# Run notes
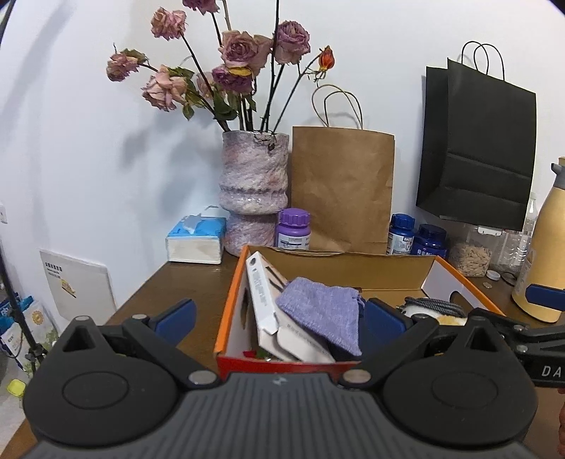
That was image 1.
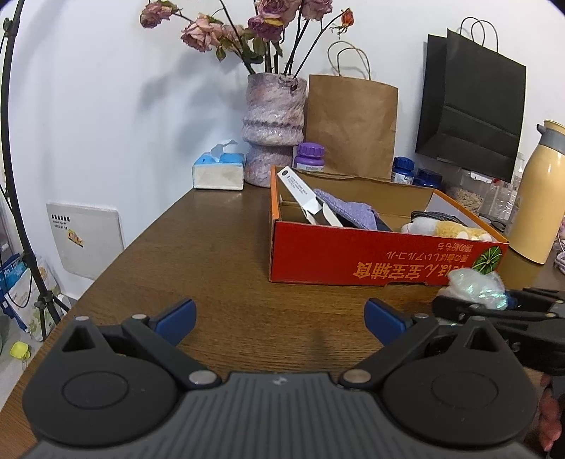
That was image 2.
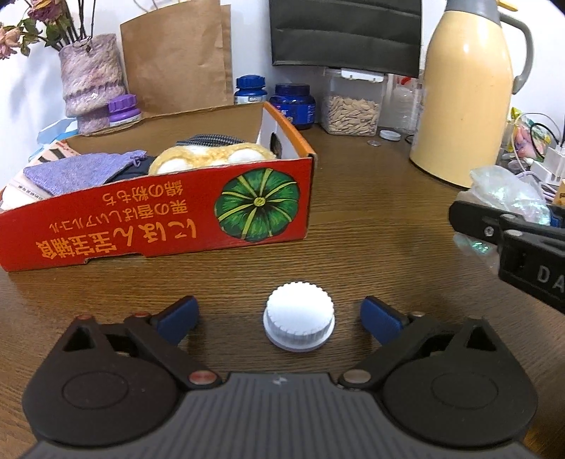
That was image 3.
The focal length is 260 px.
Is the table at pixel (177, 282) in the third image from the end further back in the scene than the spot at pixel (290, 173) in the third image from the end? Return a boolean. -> False
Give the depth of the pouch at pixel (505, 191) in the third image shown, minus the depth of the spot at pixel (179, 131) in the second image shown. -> -51.2 cm
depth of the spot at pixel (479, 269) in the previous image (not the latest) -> Approximately 27.4 cm
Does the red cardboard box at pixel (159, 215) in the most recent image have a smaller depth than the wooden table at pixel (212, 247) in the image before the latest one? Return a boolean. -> True
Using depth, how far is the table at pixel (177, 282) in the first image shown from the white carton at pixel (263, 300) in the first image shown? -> Approximately 21.9 cm
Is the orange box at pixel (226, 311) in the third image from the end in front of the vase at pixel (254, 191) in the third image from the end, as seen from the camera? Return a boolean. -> True
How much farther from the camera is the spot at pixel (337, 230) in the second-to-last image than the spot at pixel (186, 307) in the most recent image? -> 11.3 cm
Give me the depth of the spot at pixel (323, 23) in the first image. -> Approximately 42.6 cm
